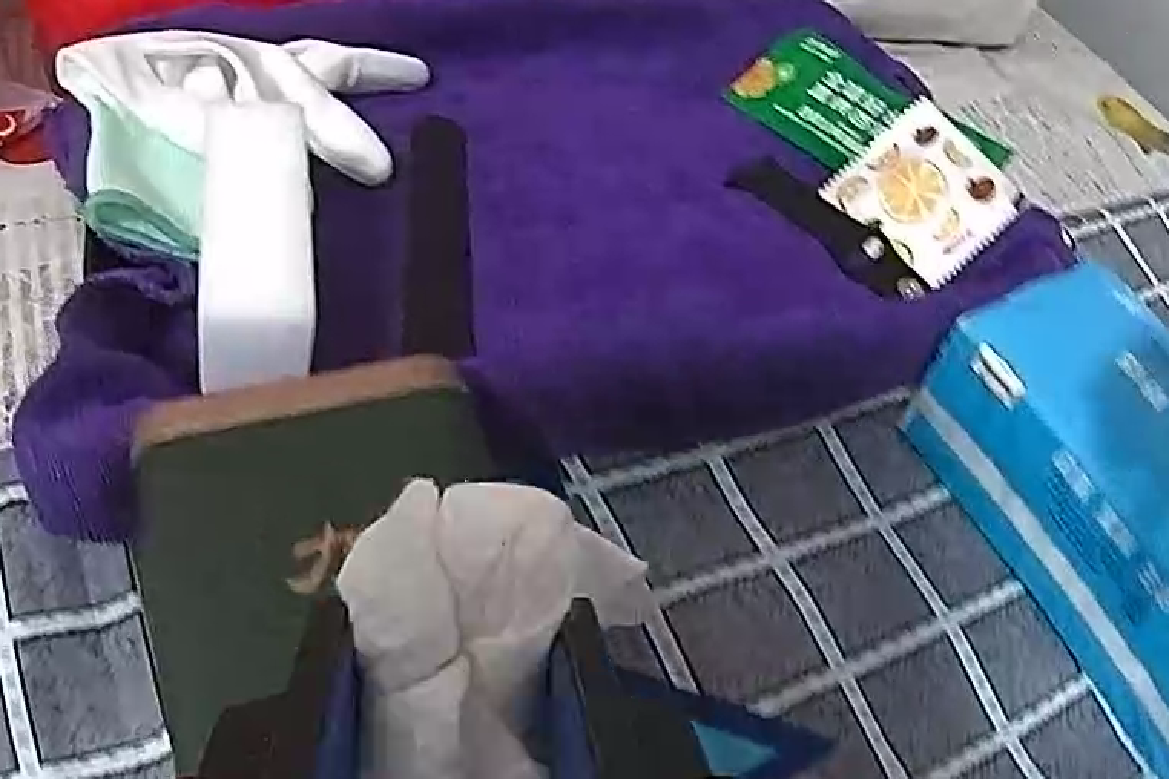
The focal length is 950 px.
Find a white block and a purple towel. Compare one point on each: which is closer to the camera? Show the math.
White block: pixel (256, 241), depth ~ 24.0 cm
Purple towel: pixel (615, 226), depth ~ 33.5 cm
Compare the depths: 24.0 < 33.5
Closer to the camera: white block
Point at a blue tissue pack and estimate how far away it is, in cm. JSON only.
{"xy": [1109, 534], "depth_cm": 21.2}
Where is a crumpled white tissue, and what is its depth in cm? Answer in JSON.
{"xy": [477, 701], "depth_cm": 10.6}
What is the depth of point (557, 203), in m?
0.342
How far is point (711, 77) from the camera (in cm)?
40.5
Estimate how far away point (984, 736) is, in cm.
22.2
